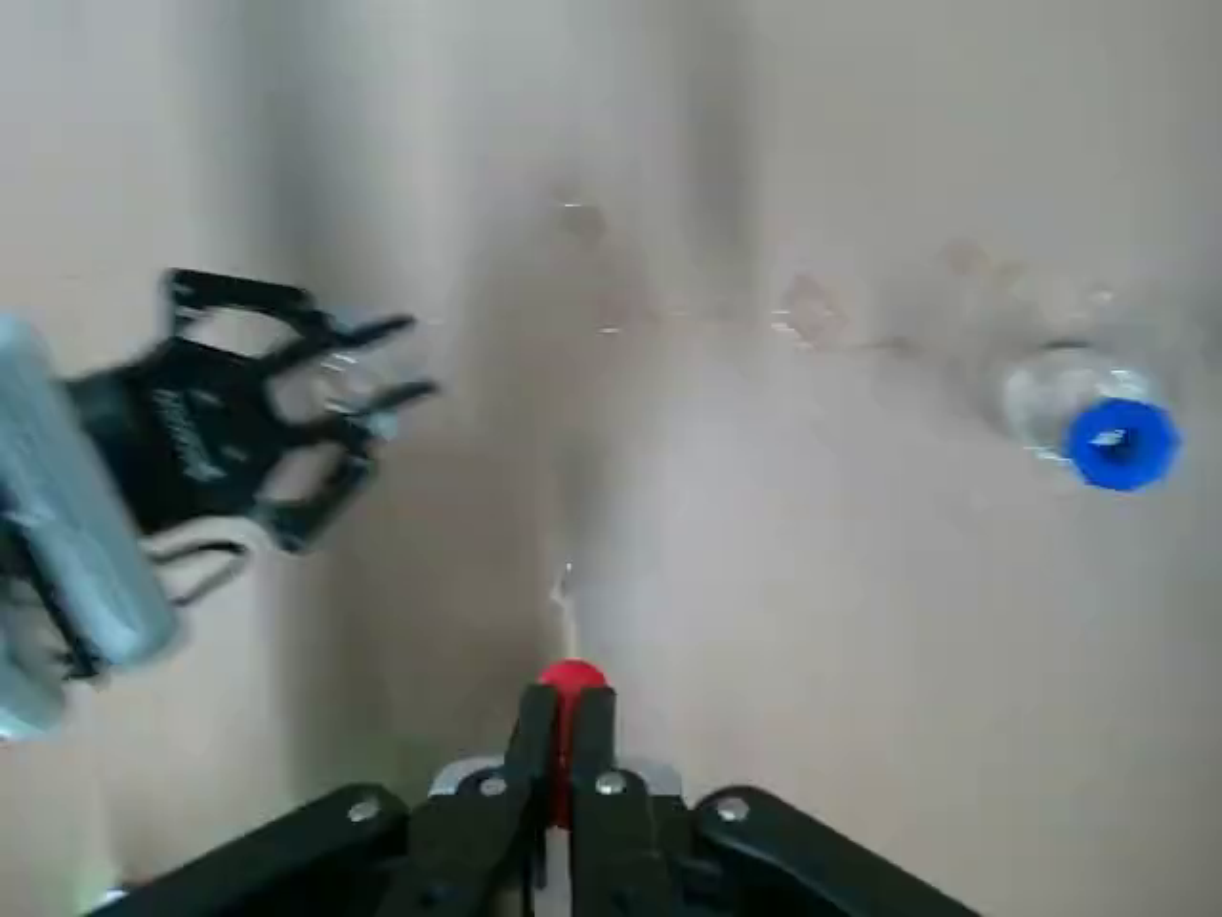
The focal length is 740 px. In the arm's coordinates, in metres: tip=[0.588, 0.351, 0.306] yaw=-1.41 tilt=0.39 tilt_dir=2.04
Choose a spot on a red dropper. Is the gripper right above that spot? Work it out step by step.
Red dropper: at (568, 679)
Where the gripper would land: (788, 442)
Offset right in the picture ≈ -0.002 m
Offset up in the picture ≈ 0.009 m, ignoring height (the point only appears below the landing spot because of the viewpoint)
Picture right, in the arm's axes = (cos(yaw), sin(yaw)) = (cos(-1.41), sin(-1.41)) = (0.160, -0.987)
Picture up, in the arm's axes = (-sin(yaw), cos(yaw)) = (0.987, 0.160)
Move = offset right × picture right + offset up × picture up = -0.002 × (0.160, -0.987) + 0.009 × (0.987, 0.160) = (0.009, 0.003) m
New position = tip + move = (0.588, 0.351) + (0.009, 0.003) = (0.597, 0.354) m
Length of the move = √(0.009² + 0.003²) = 0.009 m
Lined up (within 0.02 m)? 0.009 < 0.02, so yes
